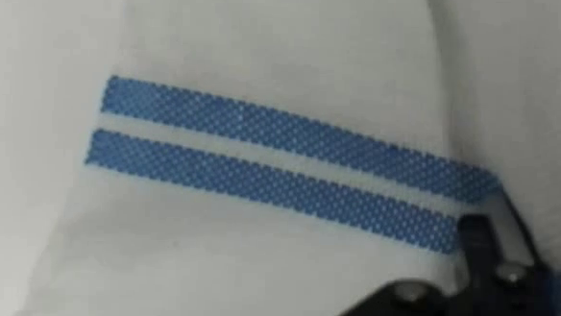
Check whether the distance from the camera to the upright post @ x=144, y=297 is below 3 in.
I don't see any upright post in this image.

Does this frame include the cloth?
yes

